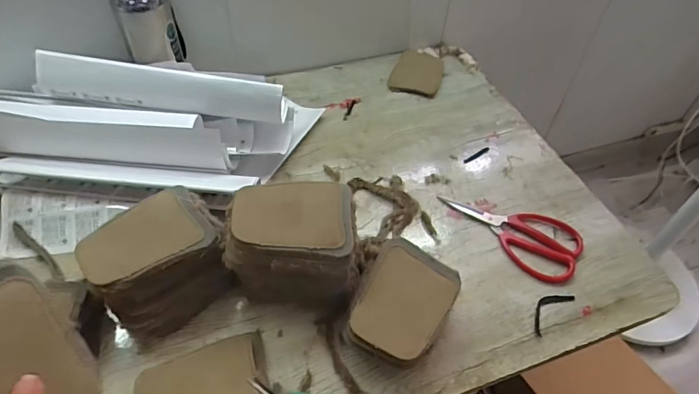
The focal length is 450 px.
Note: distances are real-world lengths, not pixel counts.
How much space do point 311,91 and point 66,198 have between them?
418mm

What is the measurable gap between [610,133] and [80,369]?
1550mm

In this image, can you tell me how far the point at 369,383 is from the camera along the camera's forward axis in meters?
0.477

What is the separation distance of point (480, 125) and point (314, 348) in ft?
1.547

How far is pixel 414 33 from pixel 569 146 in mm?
830

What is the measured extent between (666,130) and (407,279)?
1424 mm

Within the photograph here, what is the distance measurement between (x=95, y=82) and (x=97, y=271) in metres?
0.314

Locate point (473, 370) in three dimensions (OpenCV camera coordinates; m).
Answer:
(0.134, 0.188, 0.492)

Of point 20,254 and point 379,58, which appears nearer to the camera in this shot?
point 20,254

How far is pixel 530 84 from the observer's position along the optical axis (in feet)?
3.864

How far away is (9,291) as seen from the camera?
13.25 inches

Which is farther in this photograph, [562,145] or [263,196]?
[562,145]

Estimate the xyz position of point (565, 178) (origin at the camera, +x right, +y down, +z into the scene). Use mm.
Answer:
(328, -28, 689)

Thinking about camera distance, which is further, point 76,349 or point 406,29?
point 406,29

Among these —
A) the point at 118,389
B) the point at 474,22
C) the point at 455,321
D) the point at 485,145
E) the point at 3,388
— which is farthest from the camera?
the point at 474,22

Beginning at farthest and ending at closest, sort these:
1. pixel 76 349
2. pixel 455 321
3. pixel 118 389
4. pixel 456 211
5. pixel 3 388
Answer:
1. pixel 456 211
2. pixel 455 321
3. pixel 118 389
4. pixel 76 349
5. pixel 3 388

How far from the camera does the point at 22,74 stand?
71.3 centimetres

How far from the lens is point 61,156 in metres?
0.644

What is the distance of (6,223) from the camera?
568mm

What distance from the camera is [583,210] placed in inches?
25.35

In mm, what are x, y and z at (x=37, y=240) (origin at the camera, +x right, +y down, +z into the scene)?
(-388, 54, 564)

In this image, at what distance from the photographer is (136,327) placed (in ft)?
1.555

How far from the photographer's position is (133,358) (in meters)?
0.481
